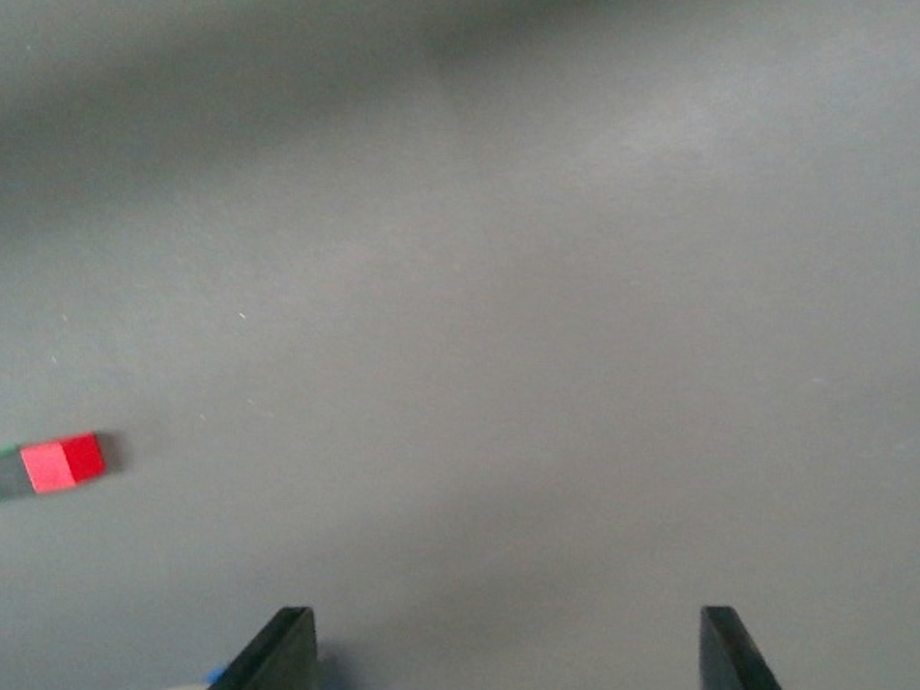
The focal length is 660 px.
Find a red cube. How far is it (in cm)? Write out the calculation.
Pixel: (61, 463)
Edge pixels: (58, 439), (68, 487)
Span in the image = sqrt((68 - 58)^2 + (487 - 439)^2) = 49 px
Real span: about 4.0 cm
Distance = focal length * real span / span in the image = 660 * 4.0 / 49 = 53.9 cm
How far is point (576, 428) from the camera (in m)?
0.527
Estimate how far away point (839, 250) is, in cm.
49.4
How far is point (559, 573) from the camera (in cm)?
54.8
